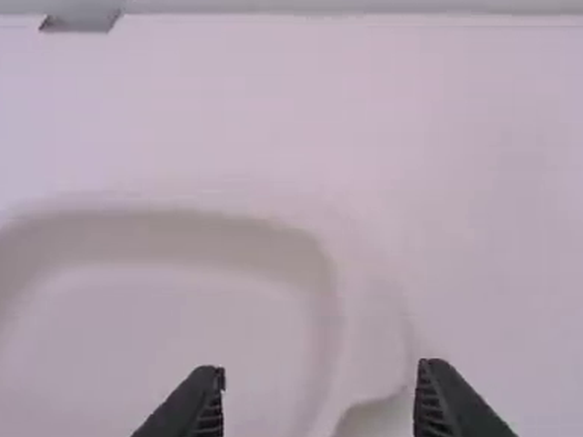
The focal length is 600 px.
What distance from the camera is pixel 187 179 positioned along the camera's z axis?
1.248 feet

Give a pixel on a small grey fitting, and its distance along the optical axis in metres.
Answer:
(79, 21), 0.534 metres

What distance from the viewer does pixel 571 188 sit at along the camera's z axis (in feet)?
1.173

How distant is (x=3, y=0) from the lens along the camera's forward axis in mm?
552

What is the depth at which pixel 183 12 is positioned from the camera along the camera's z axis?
545 mm

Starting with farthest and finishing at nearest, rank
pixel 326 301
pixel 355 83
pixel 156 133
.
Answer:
1. pixel 355 83
2. pixel 156 133
3. pixel 326 301

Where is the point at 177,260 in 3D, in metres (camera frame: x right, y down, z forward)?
(-0.061, 0.022, 0.324)

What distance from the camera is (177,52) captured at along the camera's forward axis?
18.94 inches

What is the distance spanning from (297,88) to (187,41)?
0.117 meters

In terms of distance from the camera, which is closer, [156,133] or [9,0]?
[156,133]

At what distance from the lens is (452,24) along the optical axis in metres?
0.491

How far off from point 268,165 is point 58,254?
137mm

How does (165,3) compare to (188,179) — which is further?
(165,3)

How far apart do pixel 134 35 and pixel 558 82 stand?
1.136 ft

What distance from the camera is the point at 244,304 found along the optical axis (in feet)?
1.017

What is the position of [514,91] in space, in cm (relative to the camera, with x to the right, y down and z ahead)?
(16.4, -9.4, 42.5)

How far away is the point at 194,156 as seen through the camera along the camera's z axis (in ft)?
1.295

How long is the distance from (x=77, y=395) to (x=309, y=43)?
32.0 centimetres
